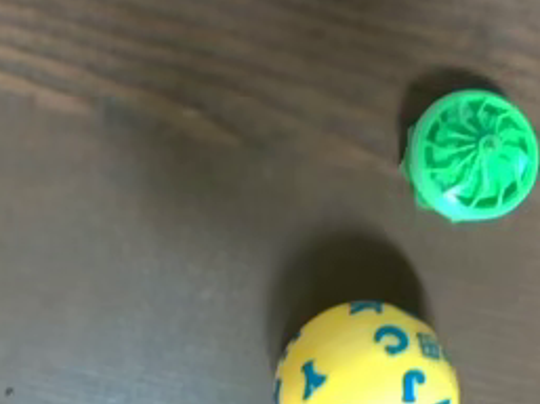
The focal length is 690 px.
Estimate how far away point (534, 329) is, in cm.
28.7
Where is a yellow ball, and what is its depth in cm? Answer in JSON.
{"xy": [364, 384], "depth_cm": 21.9}
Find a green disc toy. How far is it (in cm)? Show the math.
Pixel: (471, 156)
Endpoints: (412, 128), (532, 184)
Apparent span = √((532 − 412)² + (184 − 128)²) = 132 px
Physical span ≈ 5.2 cm
Distance from the camera = focal length × physical span / apparent span = 690 × 5.2 / 132 = 27.2 cm
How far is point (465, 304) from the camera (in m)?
0.287
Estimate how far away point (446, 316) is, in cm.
28.6
